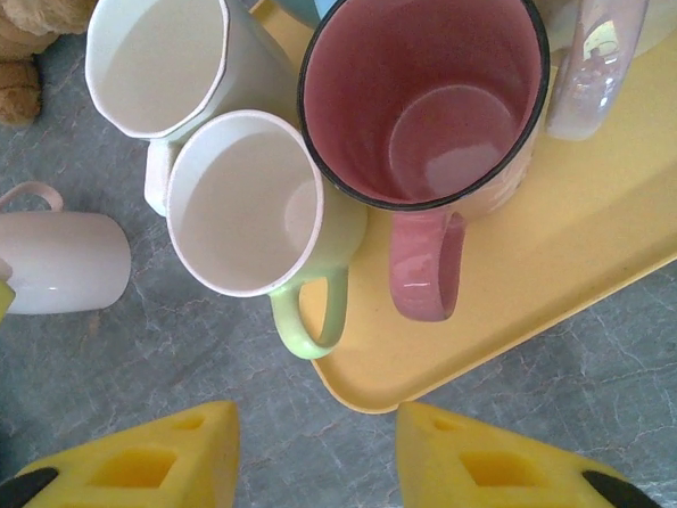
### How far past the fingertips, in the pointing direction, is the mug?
~22.4 cm.

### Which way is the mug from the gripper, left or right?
Left.

